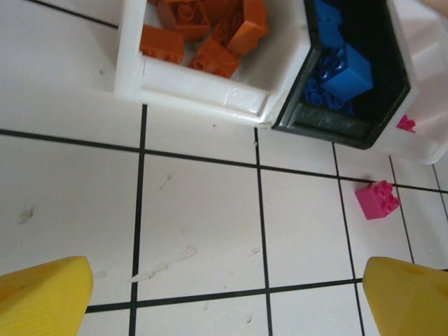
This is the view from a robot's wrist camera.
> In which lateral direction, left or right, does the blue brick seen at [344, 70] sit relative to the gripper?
right
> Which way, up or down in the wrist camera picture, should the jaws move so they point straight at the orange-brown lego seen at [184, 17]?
up
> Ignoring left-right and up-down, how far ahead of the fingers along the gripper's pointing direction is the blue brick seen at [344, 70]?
19.2 cm
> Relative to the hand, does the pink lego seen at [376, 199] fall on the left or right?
right
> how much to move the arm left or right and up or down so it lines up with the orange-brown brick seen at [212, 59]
1.0 cm to the left; 5.4 cm up
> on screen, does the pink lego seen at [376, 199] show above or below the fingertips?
above
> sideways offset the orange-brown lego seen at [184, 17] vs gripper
3.3 cm to the left
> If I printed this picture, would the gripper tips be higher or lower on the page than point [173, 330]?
higher
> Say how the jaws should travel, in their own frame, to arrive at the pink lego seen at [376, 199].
15.3 cm to the right; 7.8 cm down; 16.6 cm forward
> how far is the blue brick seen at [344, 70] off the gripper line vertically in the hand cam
4.2 cm up
